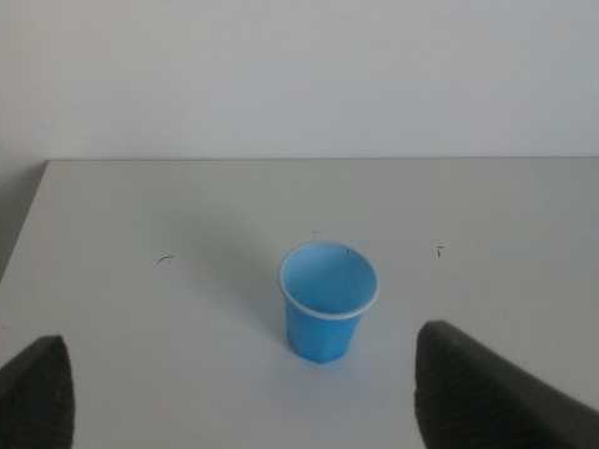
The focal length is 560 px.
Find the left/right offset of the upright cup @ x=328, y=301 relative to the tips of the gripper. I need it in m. right 0.076
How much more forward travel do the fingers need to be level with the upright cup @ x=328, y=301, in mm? 307
